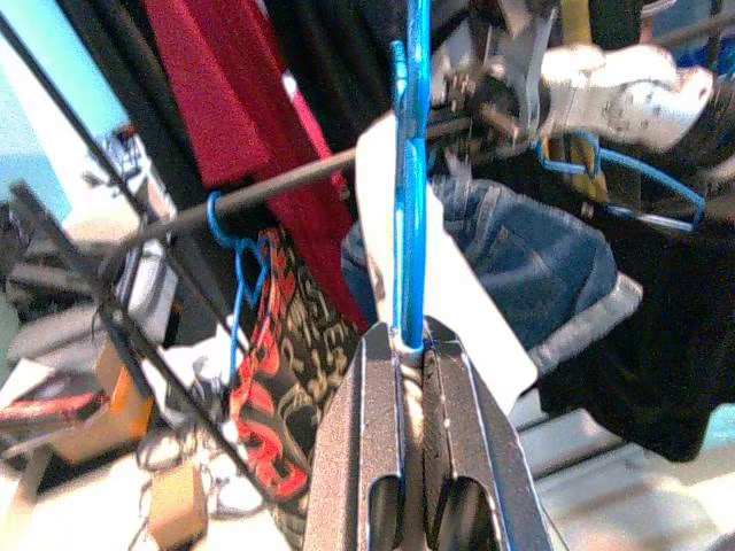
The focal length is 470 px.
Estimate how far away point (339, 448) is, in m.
0.070
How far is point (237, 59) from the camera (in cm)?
52.2
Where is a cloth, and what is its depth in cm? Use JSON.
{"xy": [547, 270], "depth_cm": 48.8}
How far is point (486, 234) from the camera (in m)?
0.501
